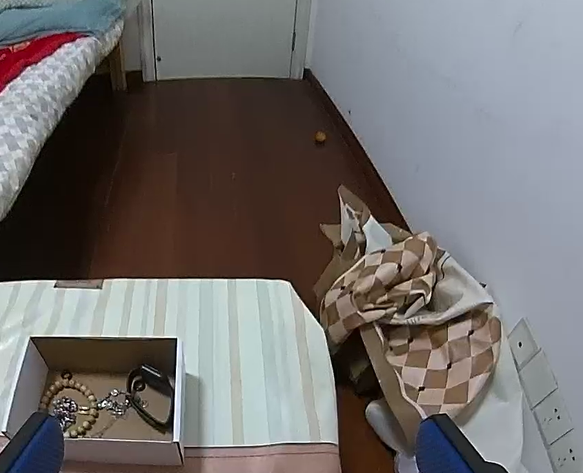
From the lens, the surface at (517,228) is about 81 centimetres away.
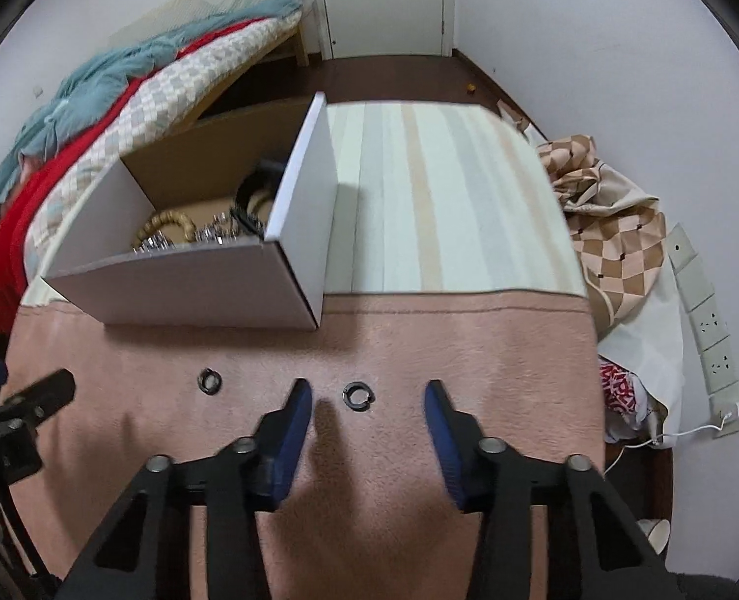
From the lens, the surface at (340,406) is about 13 centimetres away.
